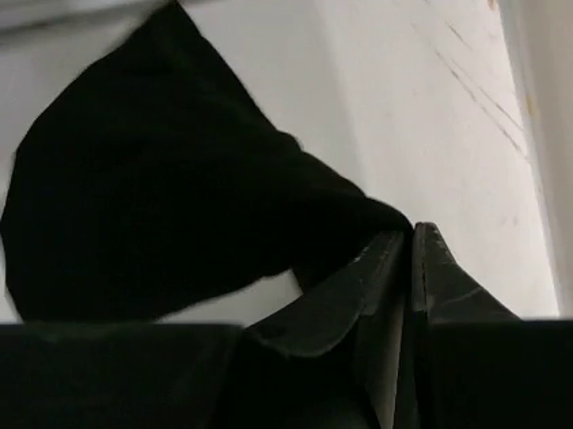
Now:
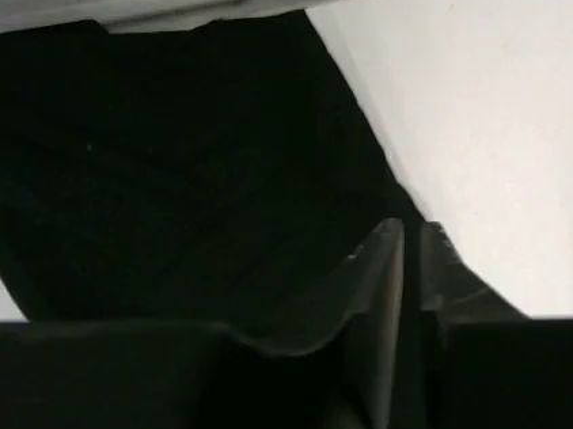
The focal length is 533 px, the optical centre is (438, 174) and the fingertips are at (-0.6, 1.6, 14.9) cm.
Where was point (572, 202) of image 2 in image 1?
[387, 176]
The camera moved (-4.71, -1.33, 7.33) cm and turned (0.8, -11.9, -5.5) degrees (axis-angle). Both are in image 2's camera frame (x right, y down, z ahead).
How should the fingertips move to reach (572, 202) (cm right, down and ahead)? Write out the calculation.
Match in image 1: (387, 176)
Lens distortion: small
Corrected for the turn = (387, 176) rotated by (-0.8, 11.9, 5.5) degrees = (498, 184)
Parallax in x = 498 − 572 = -74 px
Pixels from centre = 498 − 438 = 60 px
Depth = (focal length × move right − pixels from centre × move ahead) / parallax = (533 × (-4.71) − 60 × 7.33) / (-74) = (-2510.43 − 439.8) / (-74) = -2950.23 / (-74) = 39.9 cm
Right of the camera = (x − centre x) × depth / focal length = (572 − 438) × 39.9 / 533 = 10.0 cm
Down from the camera = (y − centre y) × depth / focal length = (202 − 174) × 39.9 / 533 = 2.1 cm
Offset = (right, down, depth) − fingertips = (10.0, 2.1, 39.9) − (-0.6, 1.6, 14.9) = (10.6, 0.5, 25.0) cm
Between the fingers? no
